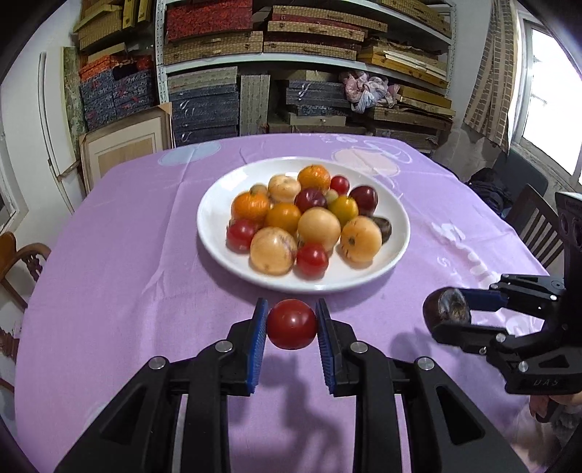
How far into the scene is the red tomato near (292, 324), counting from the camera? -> 4.2 in
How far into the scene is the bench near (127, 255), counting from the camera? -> 9.4 in
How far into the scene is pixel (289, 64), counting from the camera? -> 39.7 in
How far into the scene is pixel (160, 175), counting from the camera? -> 15.7 in
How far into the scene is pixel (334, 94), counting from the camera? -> 42.7 in
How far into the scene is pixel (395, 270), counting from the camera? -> 9.5 in
